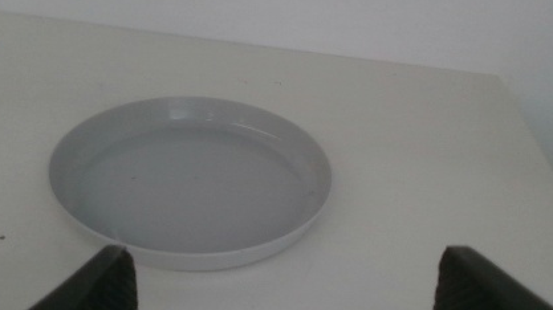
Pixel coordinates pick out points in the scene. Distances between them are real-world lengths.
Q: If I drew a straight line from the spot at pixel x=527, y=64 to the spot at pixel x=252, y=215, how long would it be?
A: 0.389 m
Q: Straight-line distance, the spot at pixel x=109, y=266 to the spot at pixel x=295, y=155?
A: 0.355 m
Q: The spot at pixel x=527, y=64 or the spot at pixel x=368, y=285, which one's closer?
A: The spot at pixel x=368, y=285
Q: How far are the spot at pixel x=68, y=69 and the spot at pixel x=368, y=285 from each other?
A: 0.340 m
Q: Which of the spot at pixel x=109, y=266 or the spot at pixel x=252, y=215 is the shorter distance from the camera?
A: The spot at pixel x=109, y=266
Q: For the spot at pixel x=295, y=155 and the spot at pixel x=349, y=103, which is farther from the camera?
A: The spot at pixel x=349, y=103
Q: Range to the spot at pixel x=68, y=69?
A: 0.536 m
